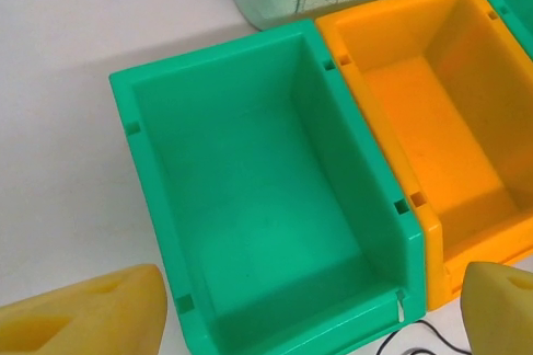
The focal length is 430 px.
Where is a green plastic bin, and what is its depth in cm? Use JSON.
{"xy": [289, 236], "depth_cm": 27.8}
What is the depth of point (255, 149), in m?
0.299
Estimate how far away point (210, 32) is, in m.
0.337
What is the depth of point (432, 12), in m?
0.295
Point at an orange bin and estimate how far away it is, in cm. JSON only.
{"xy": [491, 159], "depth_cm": 31.7}
